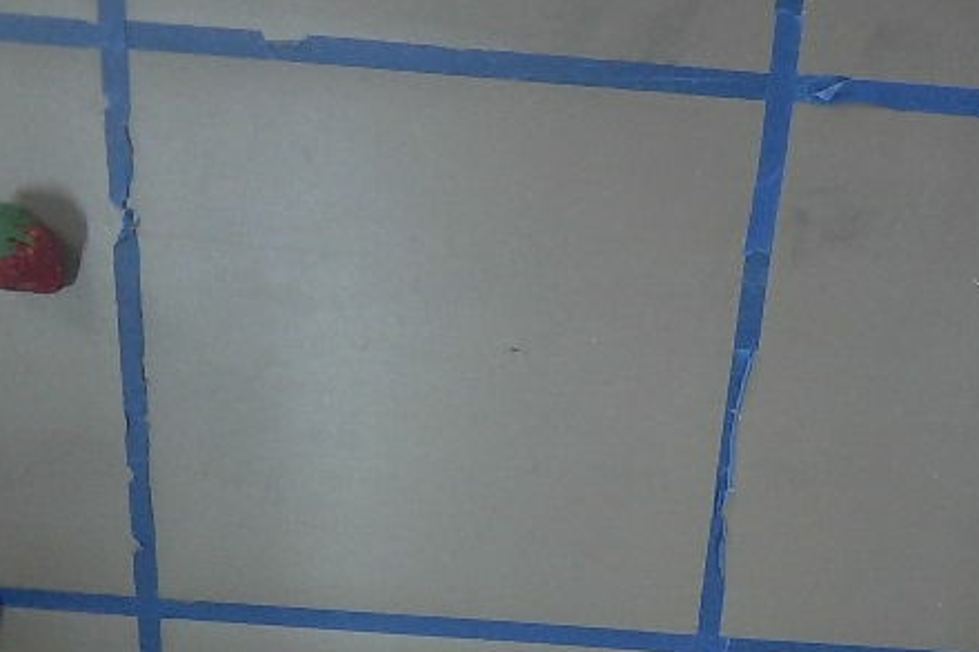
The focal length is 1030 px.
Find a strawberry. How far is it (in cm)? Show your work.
Position in the image: (10, 250)
Opposite edges: (9, 287), (17, 205)
Span in pixels = √((17 − 9)² + (287 − 205)²) = 82 px
Real span ≈ 3.0 cm
Distance = focal length × real span / span in pixels = 1030 × 3.0 / 82 = 37.7 cm
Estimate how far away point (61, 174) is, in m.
0.386
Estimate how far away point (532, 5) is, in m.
0.369
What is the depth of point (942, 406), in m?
0.418
